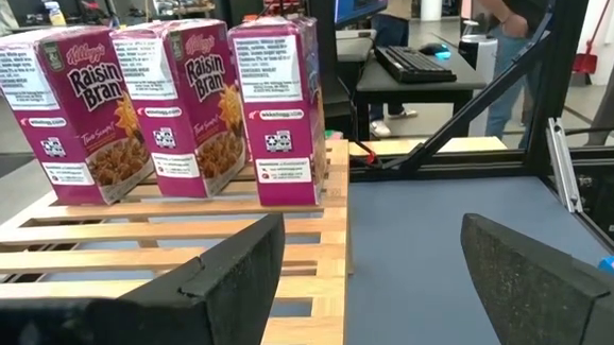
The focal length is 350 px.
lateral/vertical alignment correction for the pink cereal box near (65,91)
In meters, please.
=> left: 0.195, up: 0.026
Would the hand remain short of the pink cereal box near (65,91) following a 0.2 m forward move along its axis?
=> No
